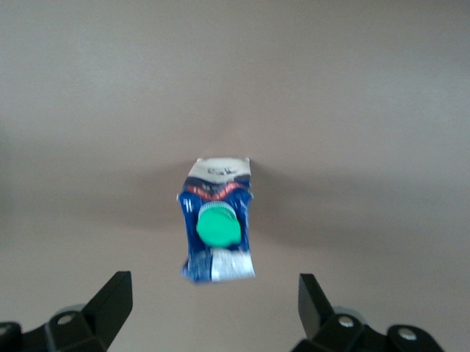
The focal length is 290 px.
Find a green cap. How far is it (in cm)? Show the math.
Pixel: (217, 227)
Endpoints: (218, 202), (218, 246)
Apparent size = 246 - 202 = 44 px
Physical size ~ 3.6 cm
Distance = focal length * physical size / apparent size = 290 * 3.6 / 44 = 23.7 cm
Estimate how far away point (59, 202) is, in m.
0.430
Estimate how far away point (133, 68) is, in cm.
38.7
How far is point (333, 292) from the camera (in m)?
0.450
